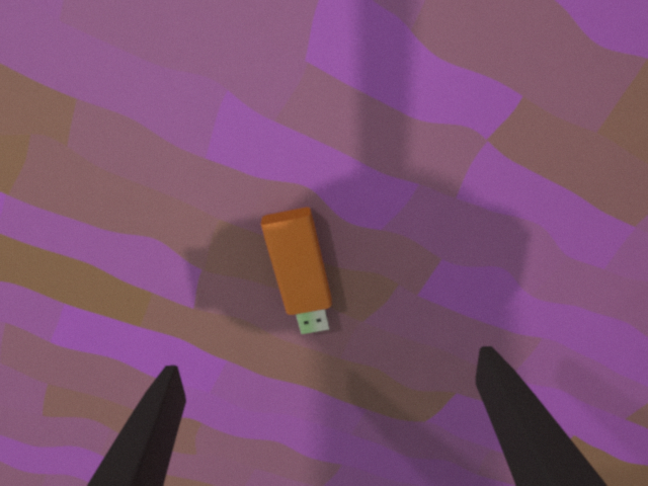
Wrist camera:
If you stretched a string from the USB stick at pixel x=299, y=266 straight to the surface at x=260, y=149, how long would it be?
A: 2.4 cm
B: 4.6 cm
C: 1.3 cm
B

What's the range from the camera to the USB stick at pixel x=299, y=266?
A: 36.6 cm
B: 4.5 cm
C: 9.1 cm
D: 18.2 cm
D

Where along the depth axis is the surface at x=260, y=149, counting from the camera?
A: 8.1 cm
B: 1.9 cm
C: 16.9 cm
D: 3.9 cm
C

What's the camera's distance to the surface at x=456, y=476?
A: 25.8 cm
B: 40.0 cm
A

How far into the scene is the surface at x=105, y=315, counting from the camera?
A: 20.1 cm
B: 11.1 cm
A

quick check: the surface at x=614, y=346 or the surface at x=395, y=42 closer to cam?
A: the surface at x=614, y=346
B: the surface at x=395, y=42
B

